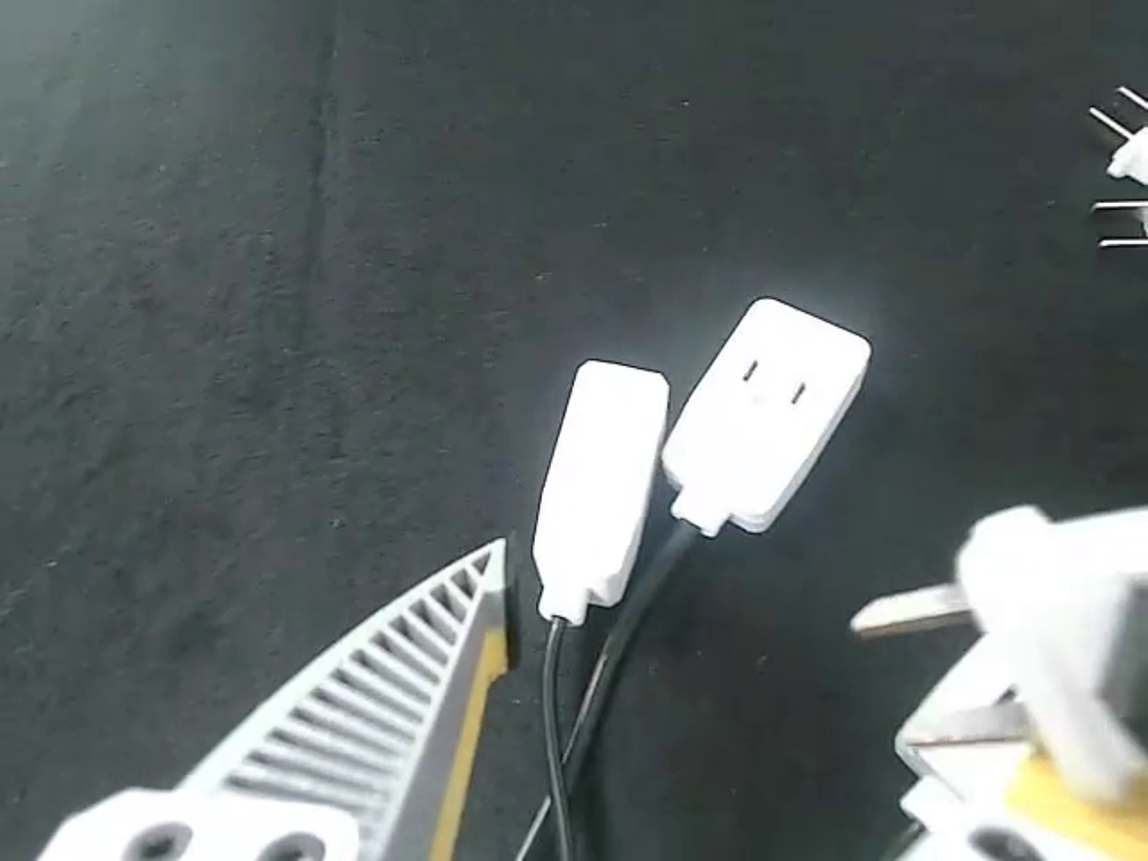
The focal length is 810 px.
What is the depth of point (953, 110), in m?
0.253
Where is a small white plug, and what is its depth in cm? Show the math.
Location: (603, 465)
Opposite edges: (568, 620), (624, 366)
Size in pixels = sqrt((624 - 568)^2 + (620 - 366)^2) = 260 px
True size ≈ 5.9 cm
Distance = focal length * true size / size in pixels = 810 * 5.9 / 260 = 18.4 cm
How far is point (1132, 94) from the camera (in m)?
0.247
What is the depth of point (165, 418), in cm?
23.7
